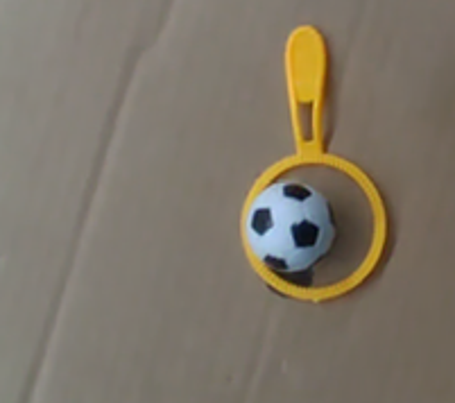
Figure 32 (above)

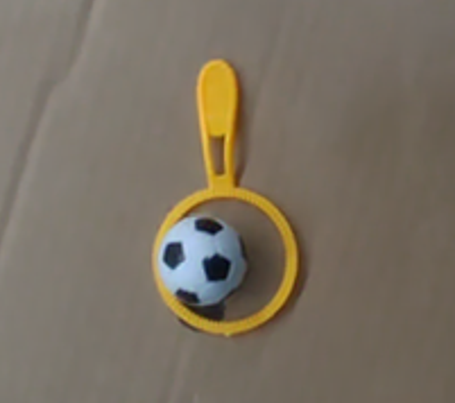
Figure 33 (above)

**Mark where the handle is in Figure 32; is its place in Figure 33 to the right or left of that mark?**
left

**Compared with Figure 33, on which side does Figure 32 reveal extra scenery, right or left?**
left

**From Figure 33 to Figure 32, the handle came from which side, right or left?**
left

